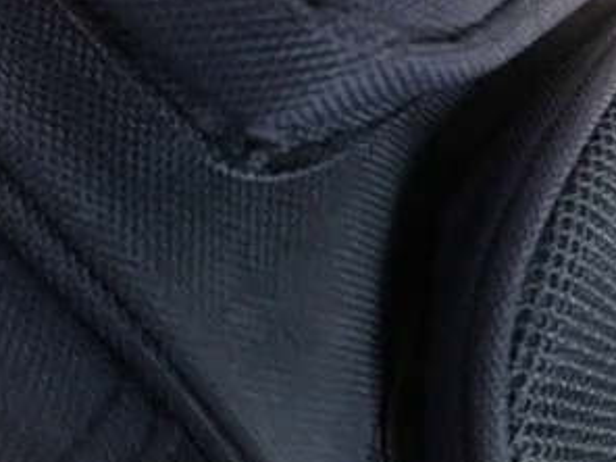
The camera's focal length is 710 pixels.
Do you think pixel [142, 96] or pixel [548, 392] is closer to the camera? Answer: pixel [142, 96]
Depth reading at pixel [304, 209]? Answer: 8.0 cm
Measure the straight-line distance from pixel [304, 209] to pixel [544, 446]. Answer: 4.6 cm
What's the distance to pixel [358, 294] from the camera position? Answer: 8.7 cm
I'd like the distance from the camera to pixel [292, 196]. Answer: 7.9 cm
Please verify whether the lens is less than 3.8 cm from pixel [544, 446]. Answer: no
Could you work out the distance between pixel [358, 294] and pixel [438, 50]? Answer: 3.3 cm
Are the camera and pixel [438, 50] separated by more than 20 cm? Answer: no
